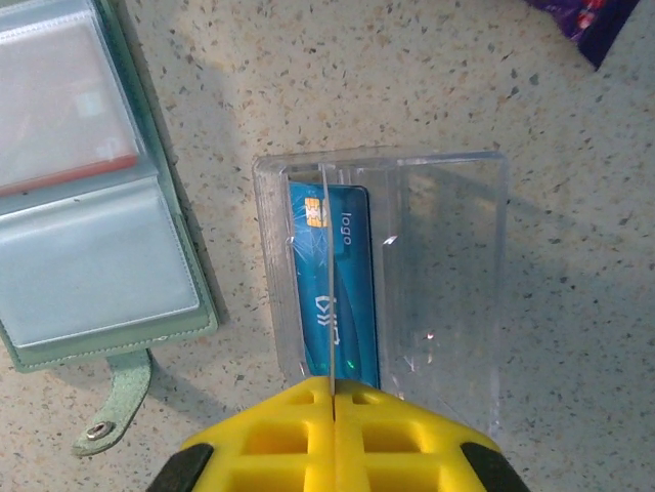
Prompt: Work out how far point (441,275) is from the camera's viewpoint. (Unit: centimetres) No need to be exact.
Response: about 19 centimeters

Prompt: Point (477,144) or point (190,350), farther from camera?
Response: point (190,350)

Prompt: Taking point (60,19) as the reference, how far behind it is point (415,379) in depth in centimetres? No need to be exact.
Response: about 5 centimeters

Prompt: How far from the camera would you say point (50,384) is in centimetres? No need to be exact.
Response: about 20 centimeters

